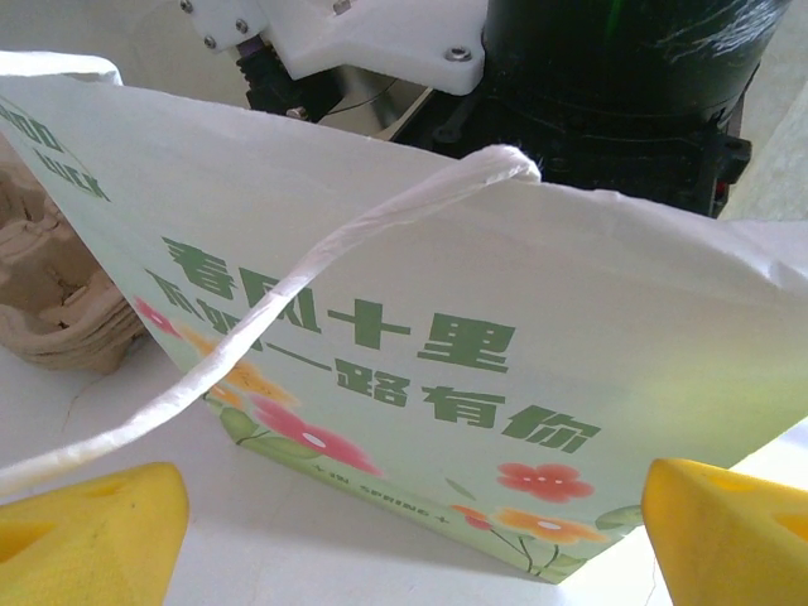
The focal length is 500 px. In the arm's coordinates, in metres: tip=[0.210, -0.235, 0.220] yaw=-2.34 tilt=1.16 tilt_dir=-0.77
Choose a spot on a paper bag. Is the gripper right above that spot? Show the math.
Paper bag: at (486, 373)
Where the gripper would land: below the image
Error right in the image ≈ 0.016 m
Error up in the image ≈ 0.027 m
Image right, in the arm's axes = (cos(yaw), sin(yaw)) = (cos(-2.34), sin(-2.34)) = (-0.696, -0.718)
Image up, in the arm's axes = (-sin(yaw), cos(yaw)) = (0.718, -0.696)
Move = error right × image right + error up × image up = 0.016 × (-0.696, -0.718) + 0.027 × (0.718, -0.696) = (0.008, -0.030) m
New position = tip + move = (0.210, -0.235) + (0.008, -0.030) = (0.218, -0.265) m
Length of the move = √(0.008² + (-0.030)²) = 0.031 m
Lined up (within 0.02 m)? 0.031 ≥ 0.02, so no
